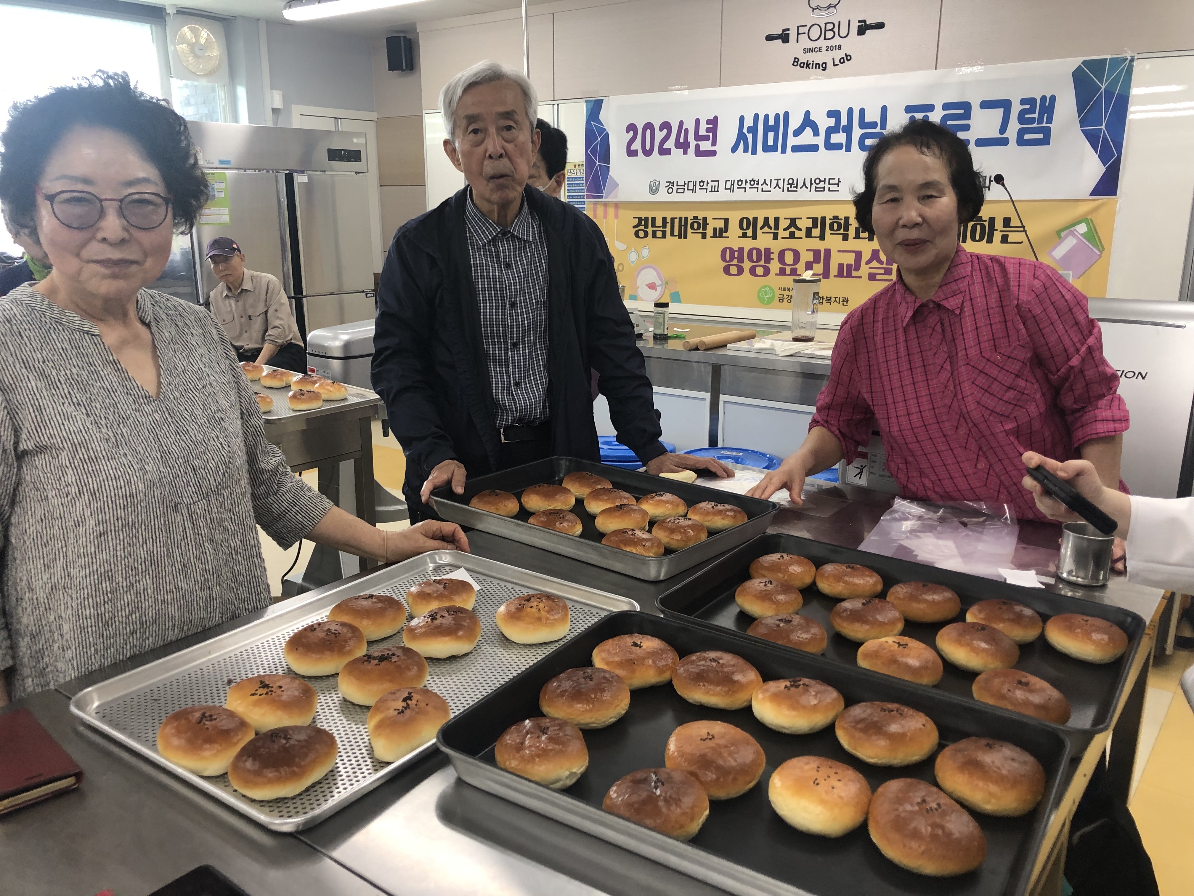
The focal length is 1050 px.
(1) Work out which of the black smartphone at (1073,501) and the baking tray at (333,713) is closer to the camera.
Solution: The baking tray
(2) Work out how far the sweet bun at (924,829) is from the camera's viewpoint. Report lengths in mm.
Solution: Approximately 824mm
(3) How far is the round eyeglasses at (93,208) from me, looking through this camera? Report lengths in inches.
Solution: Approximately 45.0in
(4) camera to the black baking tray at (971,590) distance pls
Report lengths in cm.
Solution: Approximately 122.7cm
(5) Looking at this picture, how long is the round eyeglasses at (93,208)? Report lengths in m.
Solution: Approximately 0.139m
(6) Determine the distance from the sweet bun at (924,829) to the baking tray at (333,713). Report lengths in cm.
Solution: Approximately 54.8cm
